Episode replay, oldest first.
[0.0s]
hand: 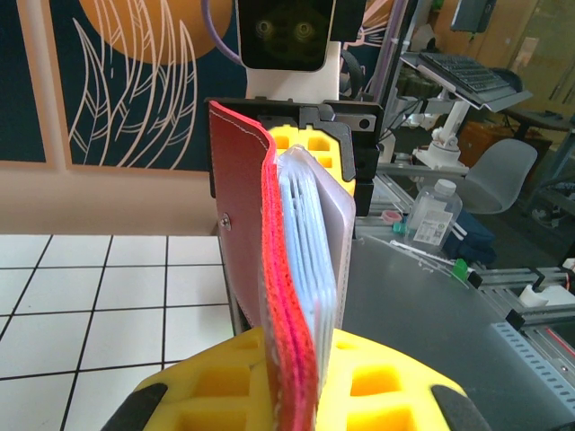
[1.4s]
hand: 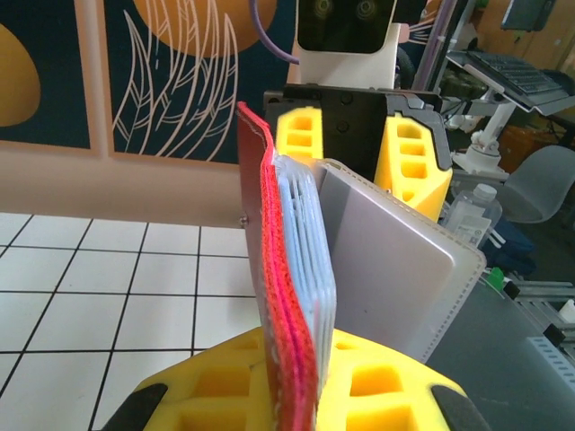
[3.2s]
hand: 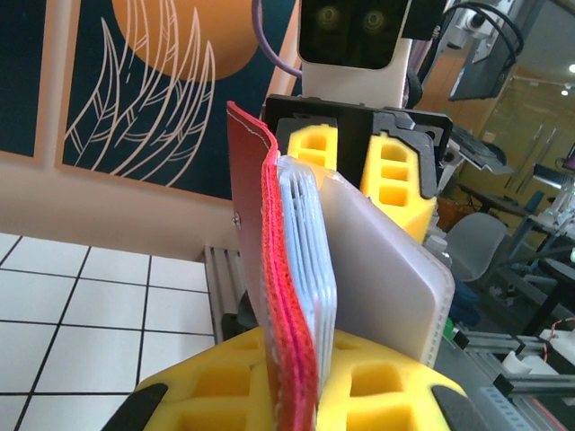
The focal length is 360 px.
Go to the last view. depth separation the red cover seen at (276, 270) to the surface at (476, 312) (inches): 28
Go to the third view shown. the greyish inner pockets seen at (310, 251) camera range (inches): 3
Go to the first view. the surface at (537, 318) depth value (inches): 26
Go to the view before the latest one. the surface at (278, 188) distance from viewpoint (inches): 3
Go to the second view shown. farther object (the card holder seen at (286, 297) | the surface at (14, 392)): surface at (14, 392)
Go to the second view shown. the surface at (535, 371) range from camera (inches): 22
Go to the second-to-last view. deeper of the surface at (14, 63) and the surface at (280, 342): surface at (14, 63)
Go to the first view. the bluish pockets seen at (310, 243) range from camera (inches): 3
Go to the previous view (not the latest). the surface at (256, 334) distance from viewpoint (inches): 3
